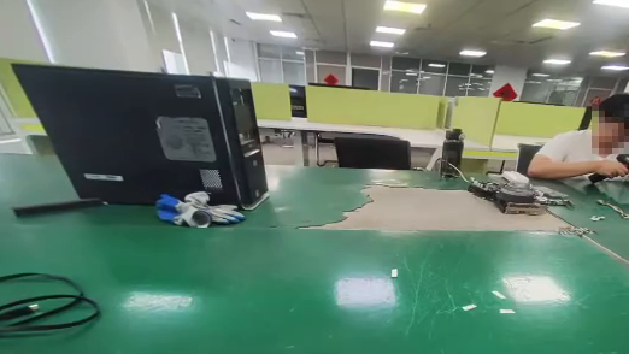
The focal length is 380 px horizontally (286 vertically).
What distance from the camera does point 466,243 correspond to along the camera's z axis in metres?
0.759

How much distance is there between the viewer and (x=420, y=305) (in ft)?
1.630

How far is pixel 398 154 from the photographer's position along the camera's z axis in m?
2.159

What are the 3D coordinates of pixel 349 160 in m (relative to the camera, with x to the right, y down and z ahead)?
(0.195, -0.110, 2.170)

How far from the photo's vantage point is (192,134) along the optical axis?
1004 millimetres

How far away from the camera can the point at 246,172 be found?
1020mm

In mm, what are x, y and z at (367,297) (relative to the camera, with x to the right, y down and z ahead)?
(73, 232, 534)

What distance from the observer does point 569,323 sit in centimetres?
41.9

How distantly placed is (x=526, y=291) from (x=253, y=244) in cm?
53.4

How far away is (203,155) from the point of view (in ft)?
3.382

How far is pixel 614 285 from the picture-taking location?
1.757 feet

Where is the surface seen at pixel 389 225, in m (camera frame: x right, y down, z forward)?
(0.175, 0.145, 0.903)

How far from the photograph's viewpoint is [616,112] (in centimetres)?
150.6
